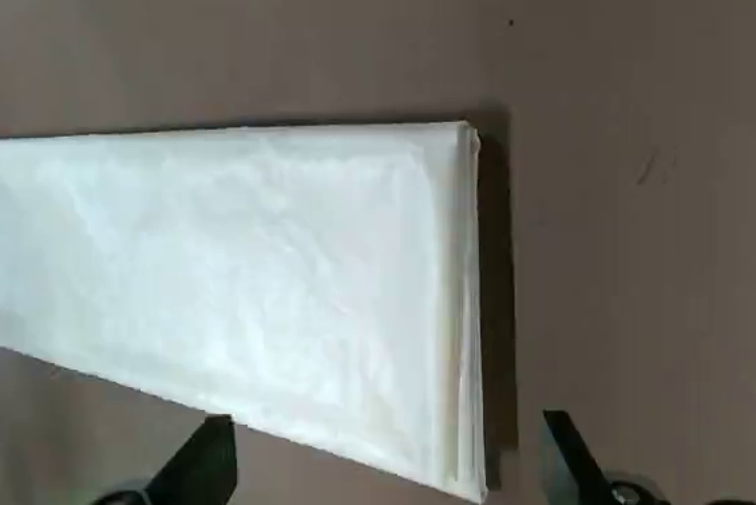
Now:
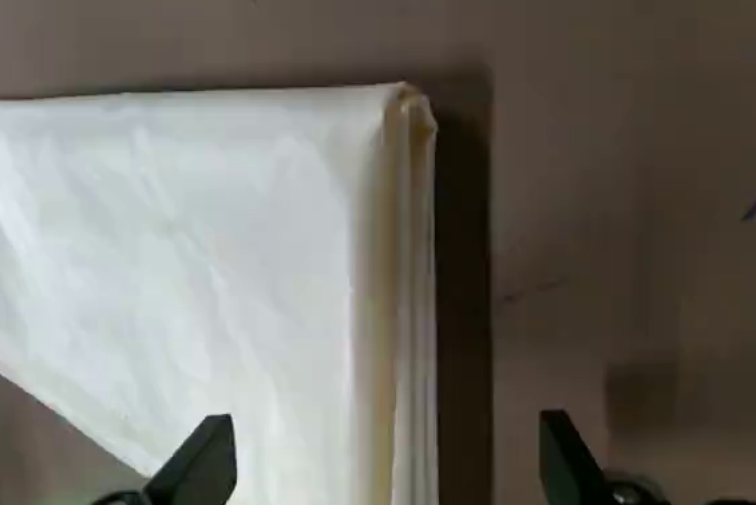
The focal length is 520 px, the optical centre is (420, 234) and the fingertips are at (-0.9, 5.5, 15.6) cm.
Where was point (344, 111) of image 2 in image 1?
[432, 139]
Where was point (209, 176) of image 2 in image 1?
[321, 178]
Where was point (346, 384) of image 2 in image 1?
[430, 316]
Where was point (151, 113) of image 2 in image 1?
[274, 138]
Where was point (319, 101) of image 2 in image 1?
[413, 132]
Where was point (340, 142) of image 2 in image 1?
[428, 158]
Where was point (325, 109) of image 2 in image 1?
[418, 137]
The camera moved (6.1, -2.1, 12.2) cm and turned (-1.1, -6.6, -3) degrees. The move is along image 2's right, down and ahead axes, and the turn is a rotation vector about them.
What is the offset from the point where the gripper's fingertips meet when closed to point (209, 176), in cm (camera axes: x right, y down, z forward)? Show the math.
Match in image 1: (321, 178)
Lens distortion: small
Without the rotation = (321, 178) rotated by (1.1, 6.6, 3) degrees = (385, 165)
Parallax in x = 385 - 209 = 176 px
Pixels from centre = 385 - 420 = -35 px
Depth = (focal length * move right - pixels from centre * move ahead) / parallax = (520 * 6.1 - (-35) * 12.2) / 176 = (3172 - (-427)) / 176 = 3599 / 176 = 20.4 cm
Right of the camera = (x - centre x) * depth / focal length = (209 - 420) * 20.4 / 520 = -8.3 cm
Down from the camera = (y - centre y) * depth / focal length = (176 - 234) * 20.4 / 520 = -2.3 cm
From the fingertips = (right, down, depth) - fingertips = (-8.3, -2.3, 20.4) - (-0.9, 5.5, 15.6) = (-7.4, -7.8, 4.8) cm
Is that point where the fingertips would close? no
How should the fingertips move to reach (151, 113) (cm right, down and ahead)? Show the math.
Match in image 1: (274, 138)
Lens distortion: small
Without the rotation = (274, 138) rotated by (1.1, 6.6, 3) degrees = (342, 124)
Parallax in x = 342 - 151 = 191 px
Pixels from centre = 342 - 420 = -78 px
Depth = (focal length * move right - pixels from centre * move ahead) / parallax = (520 * 6.1 - (-78) * 12.2) / 191 = (3172 - (-951.6)) / 191 = 4123.6 / 191 = 21.6 cm
Right of the camera = (x - centre x) * depth / focal length = (151 - 420) * 21.6 / 520 = -11.2 cm
Down from the camera = (y - centre y) * depth / focal length = (113 - 234) * 21.6 / 520 = -5.0 cm
From the fingertips = (right, down, depth) - fingertips = (-11.2, -5.0, 21.6) - (-0.9, 5.5, 15.6) = (-10.3, -10.5, 6.0) cm
Is that point where the fingertips would close? no
